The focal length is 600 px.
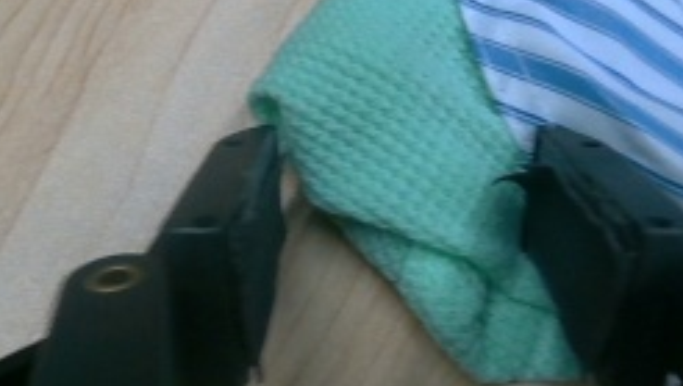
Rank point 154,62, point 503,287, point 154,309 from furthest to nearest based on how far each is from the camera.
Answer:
point 154,62 > point 503,287 > point 154,309

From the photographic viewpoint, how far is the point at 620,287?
0.071 metres

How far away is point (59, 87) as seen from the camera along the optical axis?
0.397 feet

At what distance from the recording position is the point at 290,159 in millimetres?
100

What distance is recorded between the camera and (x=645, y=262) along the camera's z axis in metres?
0.069

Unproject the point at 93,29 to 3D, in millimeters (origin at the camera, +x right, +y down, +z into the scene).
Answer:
(-51, -34, 126)

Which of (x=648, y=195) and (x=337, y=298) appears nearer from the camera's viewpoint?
(x=648, y=195)

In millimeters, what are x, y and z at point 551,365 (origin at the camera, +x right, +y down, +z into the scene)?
(35, 29, 100)

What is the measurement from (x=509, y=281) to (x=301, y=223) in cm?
3.7

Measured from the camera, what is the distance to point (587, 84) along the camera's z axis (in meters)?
0.098

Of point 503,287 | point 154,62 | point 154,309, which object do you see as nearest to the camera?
point 154,309

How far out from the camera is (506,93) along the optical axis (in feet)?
0.325

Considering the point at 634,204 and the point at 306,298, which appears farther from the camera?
the point at 306,298

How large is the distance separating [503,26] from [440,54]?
0.013m

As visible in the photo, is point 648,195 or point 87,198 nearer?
point 648,195

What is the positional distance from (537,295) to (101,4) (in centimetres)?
10.5

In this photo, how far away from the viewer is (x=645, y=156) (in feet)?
0.308

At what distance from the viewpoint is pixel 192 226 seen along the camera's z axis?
2.87 inches

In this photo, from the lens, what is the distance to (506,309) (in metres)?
0.092

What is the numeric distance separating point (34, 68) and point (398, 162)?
0.078m

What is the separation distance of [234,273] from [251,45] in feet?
0.223

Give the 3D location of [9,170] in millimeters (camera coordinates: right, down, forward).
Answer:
(-62, -4, 114)

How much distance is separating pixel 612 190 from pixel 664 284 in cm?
1.4
